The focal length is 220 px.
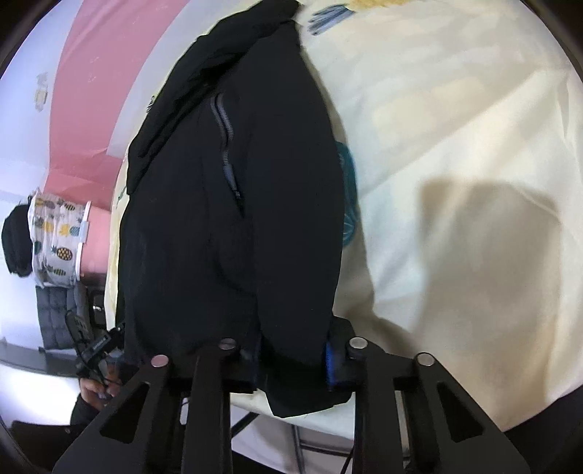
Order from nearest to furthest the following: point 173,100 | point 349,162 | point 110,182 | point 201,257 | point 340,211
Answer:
point 340,211 → point 349,162 → point 201,257 → point 173,100 → point 110,182

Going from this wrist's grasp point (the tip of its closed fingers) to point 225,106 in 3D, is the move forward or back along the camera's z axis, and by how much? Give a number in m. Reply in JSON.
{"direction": "forward", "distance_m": 0.034}

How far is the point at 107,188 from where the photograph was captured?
116.1 centimetres

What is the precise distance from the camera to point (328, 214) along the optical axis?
0.319 feet

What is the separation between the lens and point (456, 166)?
0.263 ft

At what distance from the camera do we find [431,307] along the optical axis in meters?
0.082

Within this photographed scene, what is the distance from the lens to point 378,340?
94 millimetres

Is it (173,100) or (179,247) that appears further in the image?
(173,100)

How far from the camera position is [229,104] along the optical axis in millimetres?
162

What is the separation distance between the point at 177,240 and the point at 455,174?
195 millimetres

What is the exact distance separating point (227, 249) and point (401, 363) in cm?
11.4

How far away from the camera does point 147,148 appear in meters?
0.345

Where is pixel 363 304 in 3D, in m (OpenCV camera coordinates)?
(0.035, 0.029, 0.102)

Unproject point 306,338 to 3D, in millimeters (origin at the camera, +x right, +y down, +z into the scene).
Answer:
(7, 39, 90)

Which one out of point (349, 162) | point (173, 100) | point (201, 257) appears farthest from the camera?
point (173, 100)

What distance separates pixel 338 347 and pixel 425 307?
4.3 centimetres

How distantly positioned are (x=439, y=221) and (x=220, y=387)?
0.107 m

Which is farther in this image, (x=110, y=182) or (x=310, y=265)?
(x=110, y=182)

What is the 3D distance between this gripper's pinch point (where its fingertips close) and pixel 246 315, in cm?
3.0

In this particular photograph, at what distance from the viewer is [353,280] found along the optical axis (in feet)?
0.354

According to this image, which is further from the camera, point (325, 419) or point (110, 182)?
point (110, 182)

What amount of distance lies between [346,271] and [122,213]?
2.546ft

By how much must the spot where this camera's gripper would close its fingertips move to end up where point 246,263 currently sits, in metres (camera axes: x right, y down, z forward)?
(-0.027, -0.026, 0.002)

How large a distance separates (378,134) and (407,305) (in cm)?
9.3

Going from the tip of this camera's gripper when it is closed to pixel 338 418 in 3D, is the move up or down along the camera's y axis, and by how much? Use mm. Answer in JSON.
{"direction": "down", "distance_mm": 57}

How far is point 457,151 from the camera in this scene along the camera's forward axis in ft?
0.262

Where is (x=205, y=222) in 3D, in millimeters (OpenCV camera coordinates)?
(-63, -17, 158)
